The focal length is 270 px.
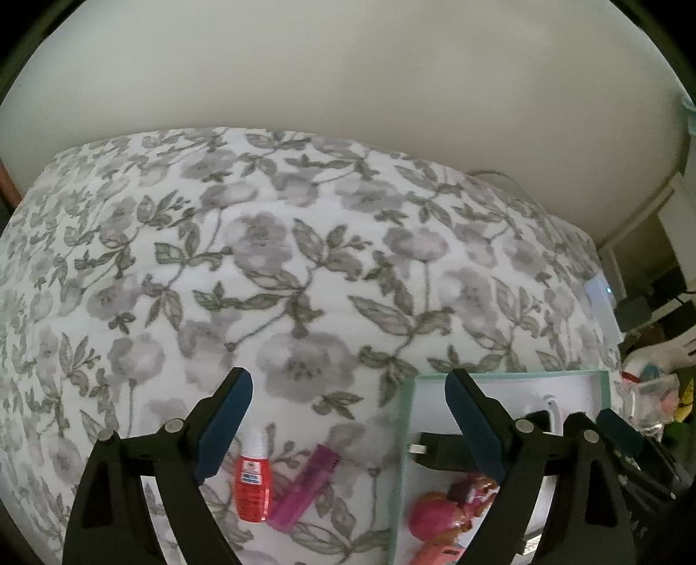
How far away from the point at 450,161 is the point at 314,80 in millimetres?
235

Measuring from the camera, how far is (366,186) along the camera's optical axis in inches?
11.37

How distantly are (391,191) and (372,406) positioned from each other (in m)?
0.231

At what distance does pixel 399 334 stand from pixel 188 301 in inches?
7.30

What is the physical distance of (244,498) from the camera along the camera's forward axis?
0.138 metres

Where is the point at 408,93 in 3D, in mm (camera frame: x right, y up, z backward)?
(82, 273, -272)

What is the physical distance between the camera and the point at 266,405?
0.606 feet

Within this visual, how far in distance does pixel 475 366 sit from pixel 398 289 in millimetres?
102

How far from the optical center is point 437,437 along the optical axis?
15.7cm

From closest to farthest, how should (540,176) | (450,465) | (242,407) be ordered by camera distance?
(242,407)
(450,465)
(540,176)

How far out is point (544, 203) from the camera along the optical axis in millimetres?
364

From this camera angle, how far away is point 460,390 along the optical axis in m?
0.090

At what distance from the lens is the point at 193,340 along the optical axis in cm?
19.4

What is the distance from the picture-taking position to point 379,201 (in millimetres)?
282

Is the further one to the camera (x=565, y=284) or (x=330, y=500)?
(x=565, y=284)

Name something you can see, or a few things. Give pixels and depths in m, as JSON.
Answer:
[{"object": "magenta lighter", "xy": [305, 487], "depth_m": 0.156}, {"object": "red bottle", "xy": [252, 487], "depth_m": 0.142}, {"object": "bedspread", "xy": [260, 261], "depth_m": 0.232}]

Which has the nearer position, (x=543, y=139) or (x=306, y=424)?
(x=306, y=424)

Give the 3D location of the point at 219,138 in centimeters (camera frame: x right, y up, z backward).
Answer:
(-18.1, 22.9, -30.1)
